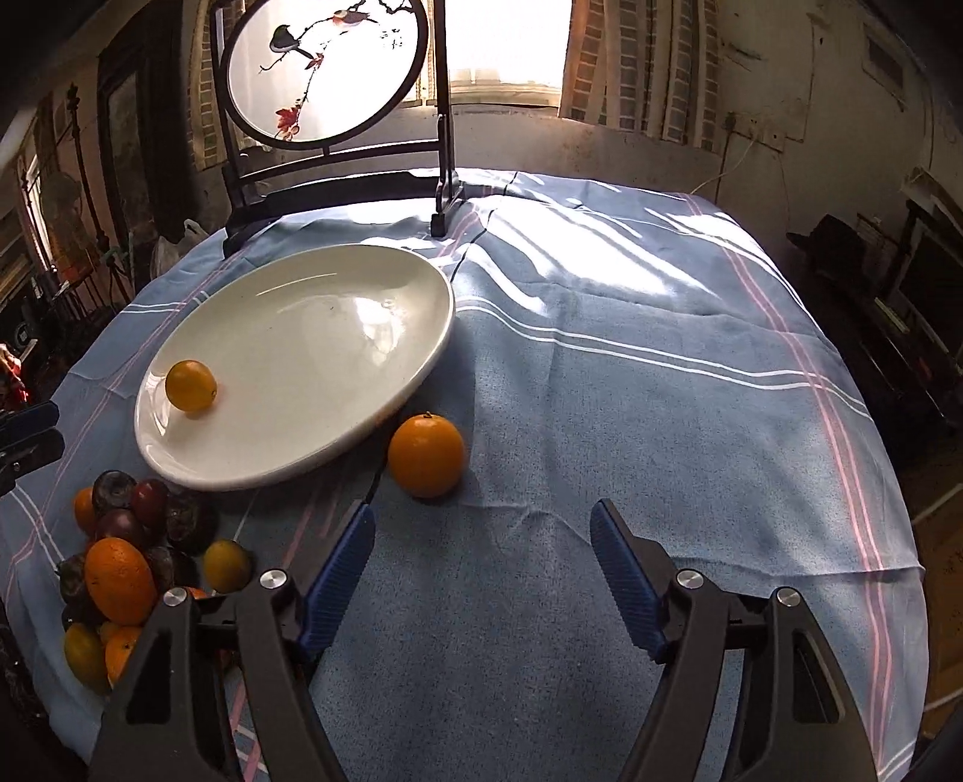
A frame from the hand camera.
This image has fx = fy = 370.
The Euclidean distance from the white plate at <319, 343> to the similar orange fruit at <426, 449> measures 15.3 centimetres.
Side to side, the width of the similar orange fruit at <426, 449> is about 3.7 centimetres.
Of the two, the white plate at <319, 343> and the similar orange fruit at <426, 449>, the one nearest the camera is the similar orange fruit.
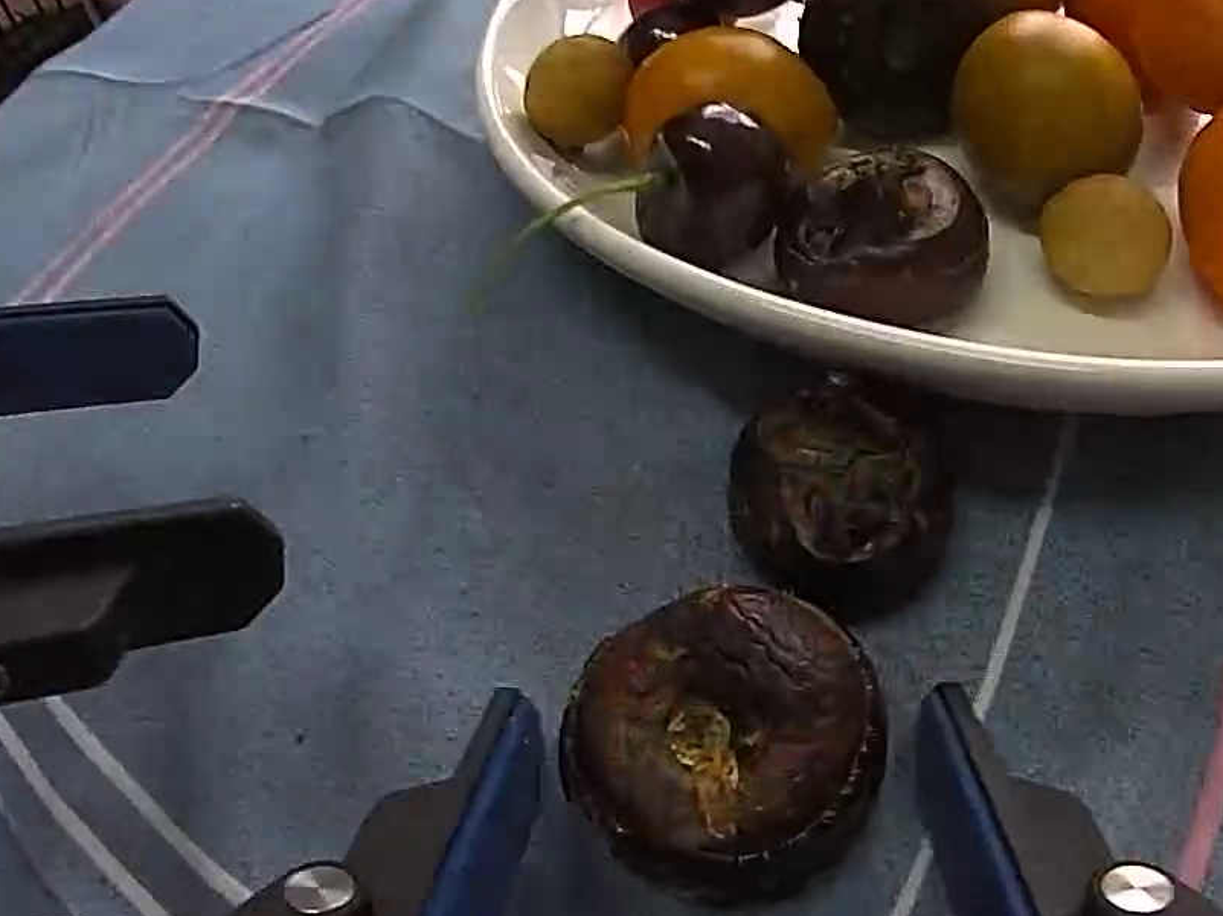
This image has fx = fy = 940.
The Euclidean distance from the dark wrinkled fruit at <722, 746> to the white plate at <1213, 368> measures 8.1 centimetres.
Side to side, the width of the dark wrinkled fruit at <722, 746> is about 4.0 centimetres.
